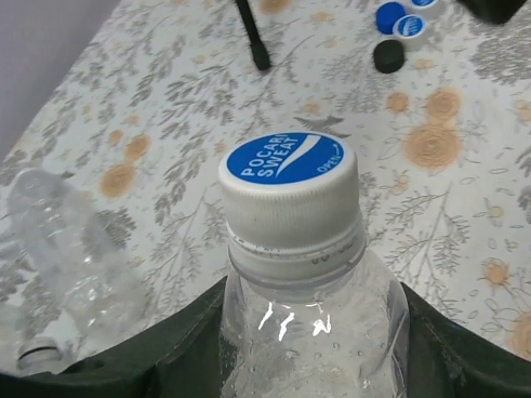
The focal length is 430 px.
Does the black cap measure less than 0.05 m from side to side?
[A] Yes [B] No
[A] Yes
